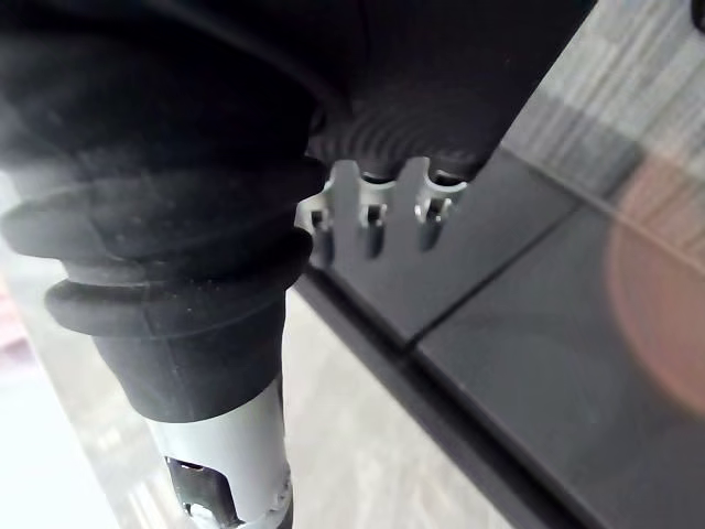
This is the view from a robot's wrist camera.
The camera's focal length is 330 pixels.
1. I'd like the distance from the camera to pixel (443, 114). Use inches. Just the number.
2.7
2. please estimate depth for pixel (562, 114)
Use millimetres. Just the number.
564
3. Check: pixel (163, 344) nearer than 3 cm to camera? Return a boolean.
false
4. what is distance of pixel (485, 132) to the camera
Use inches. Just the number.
3.0
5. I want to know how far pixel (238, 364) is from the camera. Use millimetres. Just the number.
64
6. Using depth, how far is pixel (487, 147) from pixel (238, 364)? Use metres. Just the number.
0.078
